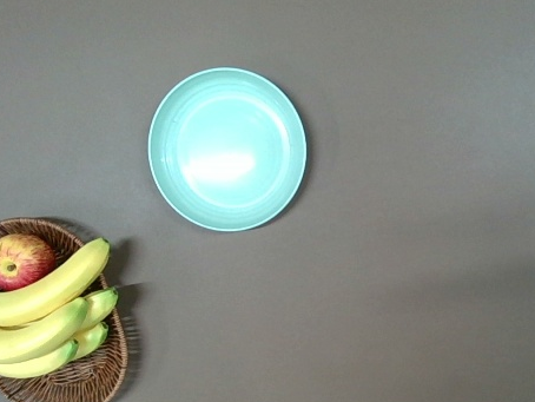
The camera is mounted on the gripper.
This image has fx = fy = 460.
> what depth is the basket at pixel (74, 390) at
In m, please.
Depth: 0.633 m.
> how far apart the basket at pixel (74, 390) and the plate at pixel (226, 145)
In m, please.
They're about 0.400 m apart.
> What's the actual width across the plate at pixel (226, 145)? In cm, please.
Approximately 19.7 cm.
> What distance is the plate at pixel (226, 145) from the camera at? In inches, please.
Around 22.9 in.
